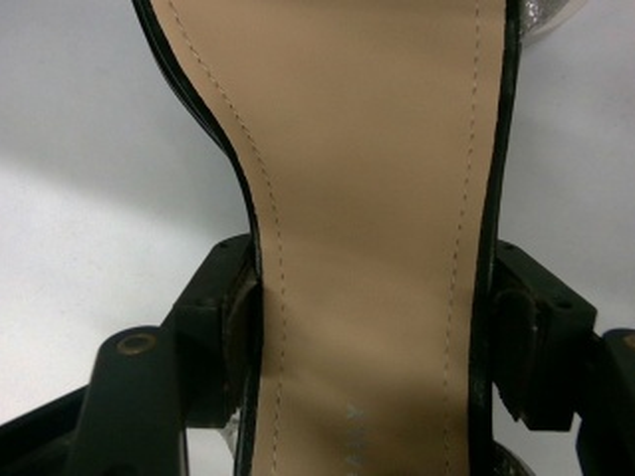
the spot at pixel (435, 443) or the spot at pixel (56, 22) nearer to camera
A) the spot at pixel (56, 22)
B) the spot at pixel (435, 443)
B
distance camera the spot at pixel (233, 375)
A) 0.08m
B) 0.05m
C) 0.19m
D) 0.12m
A
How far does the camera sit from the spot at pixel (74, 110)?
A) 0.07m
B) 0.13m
B
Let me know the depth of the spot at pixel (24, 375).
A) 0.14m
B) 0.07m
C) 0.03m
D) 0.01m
A
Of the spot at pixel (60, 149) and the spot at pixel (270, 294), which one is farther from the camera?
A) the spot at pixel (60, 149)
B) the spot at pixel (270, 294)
A
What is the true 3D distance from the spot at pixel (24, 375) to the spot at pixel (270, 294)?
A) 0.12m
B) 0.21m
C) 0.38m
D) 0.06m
A
